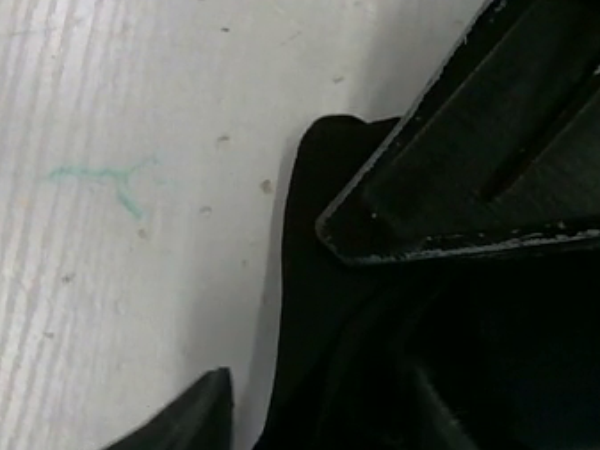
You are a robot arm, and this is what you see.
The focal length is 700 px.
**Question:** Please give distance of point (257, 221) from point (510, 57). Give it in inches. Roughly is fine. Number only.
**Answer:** 3

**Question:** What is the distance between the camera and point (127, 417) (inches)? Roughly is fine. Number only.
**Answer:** 7

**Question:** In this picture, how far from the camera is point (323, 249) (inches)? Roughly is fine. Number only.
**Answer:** 7

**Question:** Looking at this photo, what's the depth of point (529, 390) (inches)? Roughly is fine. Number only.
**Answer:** 7

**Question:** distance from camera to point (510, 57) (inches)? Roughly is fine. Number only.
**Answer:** 6

